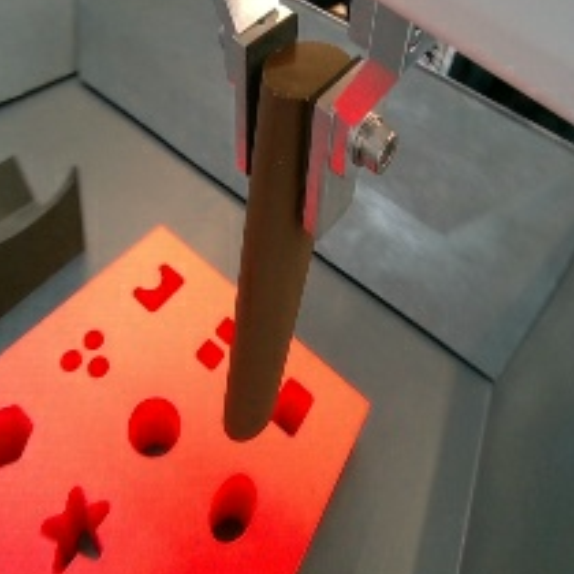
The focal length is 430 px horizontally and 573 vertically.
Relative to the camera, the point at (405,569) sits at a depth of 33.2cm.
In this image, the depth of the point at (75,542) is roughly 27.4cm.
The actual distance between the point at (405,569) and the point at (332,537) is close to 5.8cm.
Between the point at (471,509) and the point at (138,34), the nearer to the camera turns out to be the point at (471,509).
